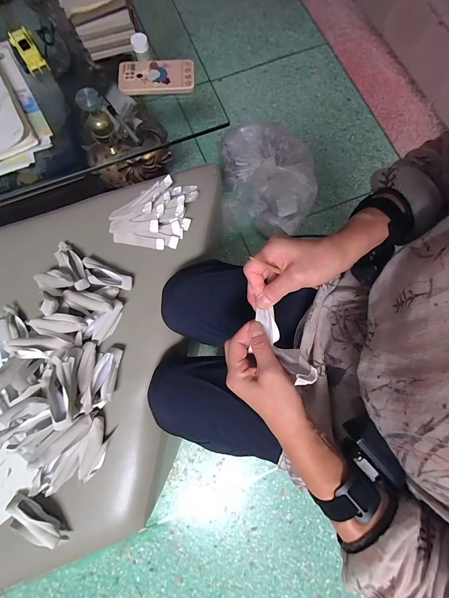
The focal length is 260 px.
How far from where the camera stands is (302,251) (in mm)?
268

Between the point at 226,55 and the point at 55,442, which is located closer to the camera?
the point at 55,442

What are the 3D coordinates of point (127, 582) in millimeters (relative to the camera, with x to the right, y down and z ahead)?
(-273, 793, 733)

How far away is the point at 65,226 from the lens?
0.543 meters

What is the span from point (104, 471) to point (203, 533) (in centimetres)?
49.5

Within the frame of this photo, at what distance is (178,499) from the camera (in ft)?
2.512

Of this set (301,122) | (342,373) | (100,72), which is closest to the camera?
(342,373)

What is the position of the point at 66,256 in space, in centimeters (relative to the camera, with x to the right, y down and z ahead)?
(-29.7, -7.9, 48.9)

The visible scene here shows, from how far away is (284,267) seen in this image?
0.915 ft

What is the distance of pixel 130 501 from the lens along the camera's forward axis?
46.2 cm

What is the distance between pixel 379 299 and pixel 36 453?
529 mm

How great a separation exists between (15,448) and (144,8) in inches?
64.40

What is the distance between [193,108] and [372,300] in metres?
1.177

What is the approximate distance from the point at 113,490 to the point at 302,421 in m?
0.400

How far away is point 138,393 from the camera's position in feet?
1.595

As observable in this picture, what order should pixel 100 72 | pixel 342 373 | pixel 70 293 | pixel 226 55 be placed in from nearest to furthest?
pixel 342 373 < pixel 70 293 < pixel 100 72 < pixel 226 55

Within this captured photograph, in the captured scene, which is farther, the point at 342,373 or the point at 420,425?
the point at 342,373

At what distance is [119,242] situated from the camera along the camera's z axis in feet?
1.756

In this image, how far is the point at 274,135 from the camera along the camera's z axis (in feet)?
2.784

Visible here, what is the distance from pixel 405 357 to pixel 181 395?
0.316m

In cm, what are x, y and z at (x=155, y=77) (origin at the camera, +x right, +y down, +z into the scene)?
(-14.7, -47.0, 55.5)

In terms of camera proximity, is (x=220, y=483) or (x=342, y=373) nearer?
(x=342, y=373)

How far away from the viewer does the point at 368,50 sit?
125.9 centimetres
